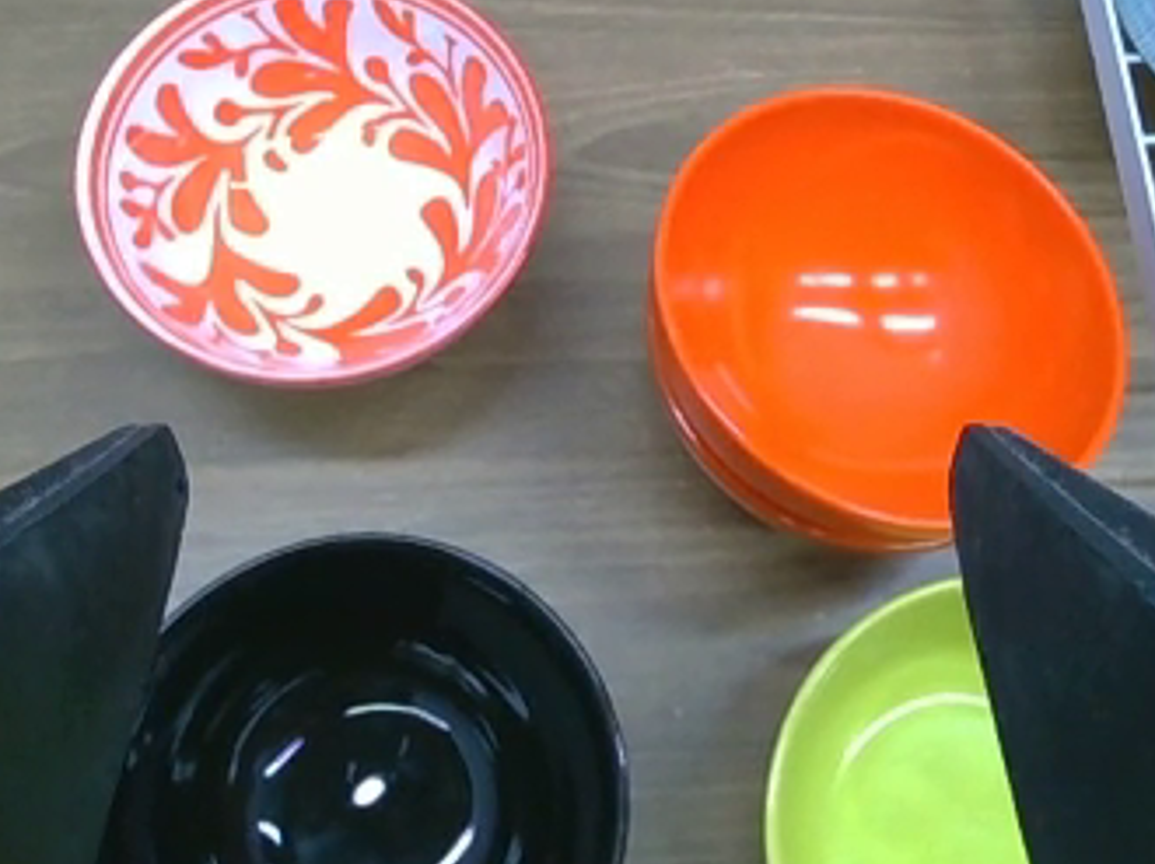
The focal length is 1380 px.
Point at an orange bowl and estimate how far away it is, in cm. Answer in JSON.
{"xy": [873, 281], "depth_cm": 34.4}
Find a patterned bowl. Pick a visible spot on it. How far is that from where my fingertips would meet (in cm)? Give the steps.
Where the fingertips would meet: pixel (562, 462), depth ≈ 14.9 cm
Patterned bowl: pixel (313, 152), depth ≈ 37.9 cm
Ahead = object depth − fingertip depth = 37.9 − 14.9 = 23.0 cm
Right of the fingertips ≈ -7.9 cm
Down from the fingertips ≈ -5.7 cm
Distance = √(ahead² + right² + down²) = √(23.0² + (-7.9)² + (-5.7)²) = 25.0 cm
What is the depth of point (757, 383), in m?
0.323
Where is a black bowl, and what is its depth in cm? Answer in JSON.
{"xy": [369, 830], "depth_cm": 31.7}
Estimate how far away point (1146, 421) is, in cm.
38.7
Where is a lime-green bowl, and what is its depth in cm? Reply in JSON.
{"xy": [897, 851], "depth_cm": 33.3}
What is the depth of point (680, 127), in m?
0.410
